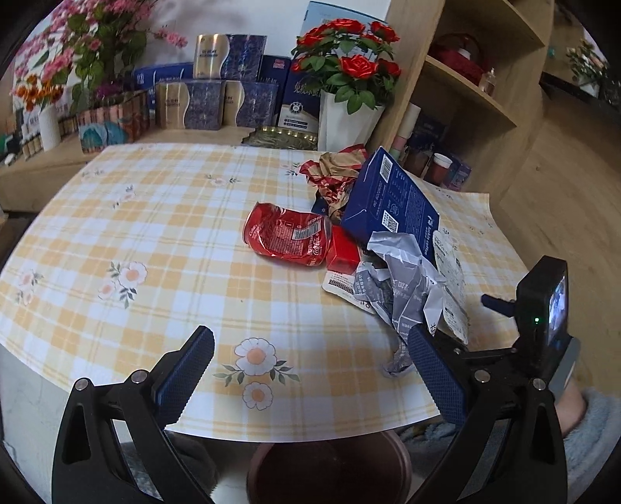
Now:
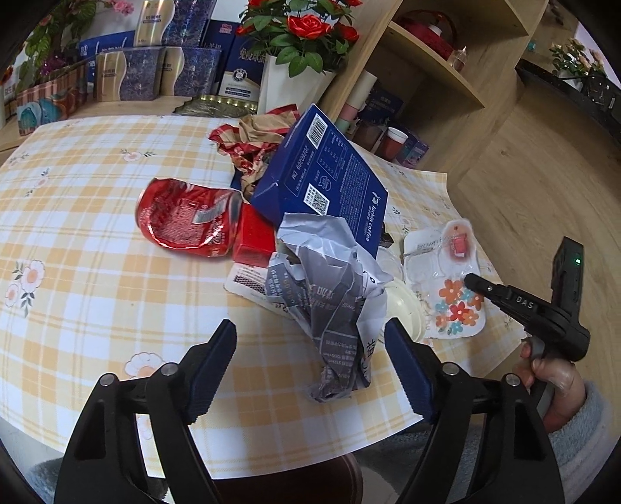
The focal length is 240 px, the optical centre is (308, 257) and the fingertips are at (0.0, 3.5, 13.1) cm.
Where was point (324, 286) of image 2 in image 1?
[402, 281]
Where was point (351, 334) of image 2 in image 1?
[418, 320]
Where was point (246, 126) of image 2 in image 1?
[326, 162]
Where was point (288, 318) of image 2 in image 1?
[370, 312]
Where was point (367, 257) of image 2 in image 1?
[428, 264]
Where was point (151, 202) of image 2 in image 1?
[259, 221]
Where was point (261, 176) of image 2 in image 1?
[345, 204]
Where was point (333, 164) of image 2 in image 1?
[399, 194]
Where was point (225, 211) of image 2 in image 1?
[321, 230]
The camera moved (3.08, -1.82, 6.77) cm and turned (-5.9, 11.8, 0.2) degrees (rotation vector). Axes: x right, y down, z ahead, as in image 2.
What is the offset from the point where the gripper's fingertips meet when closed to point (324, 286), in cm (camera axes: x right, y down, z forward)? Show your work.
Match in image 1: (402, 281)
Lens distortion: small
Without the rotation = (402, 281) rotated by (5.9, -11.8, -0.2) degrees = (348, 255)
Disparity in y = 255 - 286 = -31 px
Pixels from centre = 255 - 257 = -2 px
Depth = (focal length * move down - pixels from centre * move ahead) / disparity = (240 * (-1.82) - (-2) * 6.77) / (-31) = (-436.8 - (-13.54)) / (-31) = -423.26 / (-31) = 13.7 cm
Right of the camera = (x - centre x) * depth / focal length = (324 - 308) * 13.7 / 240 = 0.9 cm
Down from the camera = (y - centre y) * depth / focal length = (286 - 257) * 13.7 / 240 = 1.7 cm
Offset = (right, down, depth) - fingertips = (0.9, 1.7, 13.7) - (0.0, 3.5, 13.1) = (0.9, -1.8, 0.6) cm
Between the fingers? maybe
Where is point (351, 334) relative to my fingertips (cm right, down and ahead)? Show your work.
Match in image 1: (418, 320)
Lens distortion: too large to triangulate
Estimated depth ≈ 15.9 cm
Right of the camera ≈ 2.9 cm
Down from the camera ≈ 5.4 cm
Offset = (right, down, depth) - fingertips = (2.9, 5.4, 15.9) - (0.0, 3.5, 13.1) = (2.9, 1.9, 2.8) cm
Between the fingers? no
